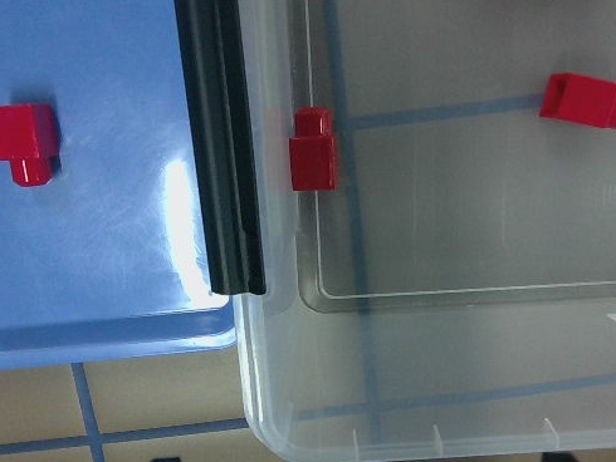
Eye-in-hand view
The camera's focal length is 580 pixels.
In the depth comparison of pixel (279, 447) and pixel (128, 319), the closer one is pixel (279, 447).
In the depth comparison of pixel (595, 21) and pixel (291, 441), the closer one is pixel (291, 441).
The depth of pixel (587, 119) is 41 centimeters.
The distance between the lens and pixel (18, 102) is 44 centimeters.
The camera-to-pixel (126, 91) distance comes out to 43 centimeters.
